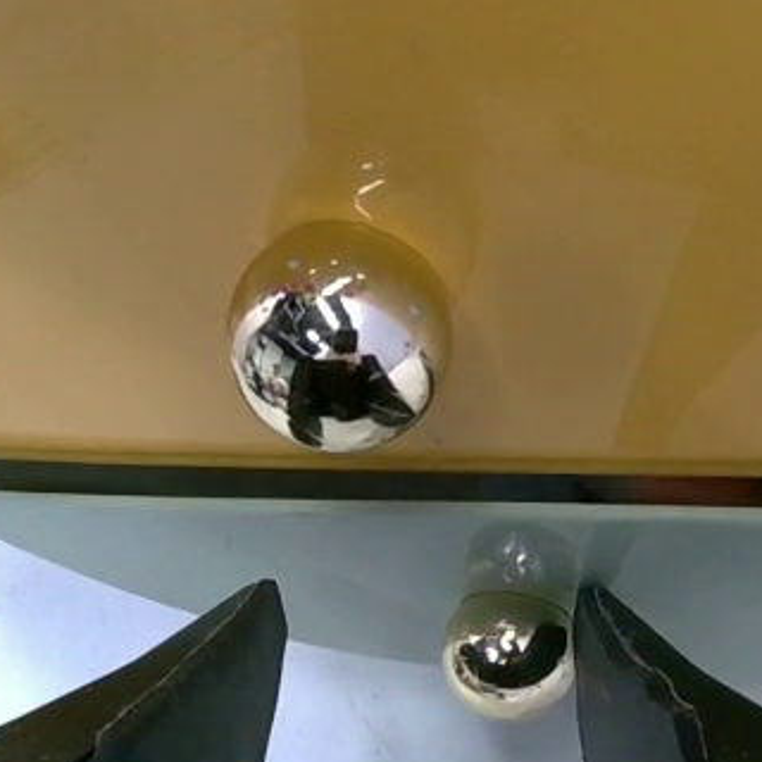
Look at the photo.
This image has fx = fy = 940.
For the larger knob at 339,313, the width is 0.022 meters.
